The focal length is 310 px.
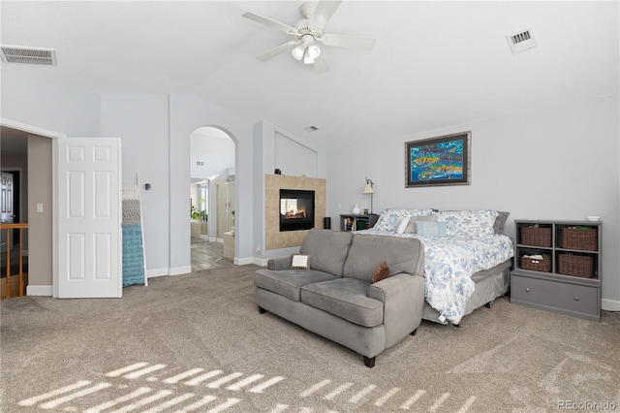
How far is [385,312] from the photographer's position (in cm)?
239

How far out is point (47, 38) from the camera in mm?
3170

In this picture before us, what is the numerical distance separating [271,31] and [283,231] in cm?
389

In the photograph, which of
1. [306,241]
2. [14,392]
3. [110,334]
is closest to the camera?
[14,392]

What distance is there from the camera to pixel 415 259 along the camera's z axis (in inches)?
114

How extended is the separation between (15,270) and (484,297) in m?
7.11

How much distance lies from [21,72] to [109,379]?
3670mm

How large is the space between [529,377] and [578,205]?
269 centimetres

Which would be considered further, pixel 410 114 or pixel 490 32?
pixel 410 114

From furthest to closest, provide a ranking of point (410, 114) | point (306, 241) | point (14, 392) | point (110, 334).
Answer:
point (410, 114) → point (306, 241) → point (110, 334) → point (14, 392)

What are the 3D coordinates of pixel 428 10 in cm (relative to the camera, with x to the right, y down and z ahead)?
(108, -178, 283)

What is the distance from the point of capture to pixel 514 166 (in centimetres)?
439

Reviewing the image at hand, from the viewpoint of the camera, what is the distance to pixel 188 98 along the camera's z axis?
5.44 metres

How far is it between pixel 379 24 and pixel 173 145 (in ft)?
12.5

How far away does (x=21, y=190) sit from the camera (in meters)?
7.27

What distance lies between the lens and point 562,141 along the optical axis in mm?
3955

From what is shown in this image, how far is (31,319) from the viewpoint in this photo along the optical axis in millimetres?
3270

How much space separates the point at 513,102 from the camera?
13.5 feet

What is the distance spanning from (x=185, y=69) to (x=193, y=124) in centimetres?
132

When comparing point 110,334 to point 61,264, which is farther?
point 61,264

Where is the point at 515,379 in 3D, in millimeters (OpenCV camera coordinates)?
(1424, 1196, 2162)

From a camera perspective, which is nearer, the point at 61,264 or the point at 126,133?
the point at 61,264

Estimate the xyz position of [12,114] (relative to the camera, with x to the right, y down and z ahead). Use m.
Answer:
(-3.37, -1.03, 3.53)
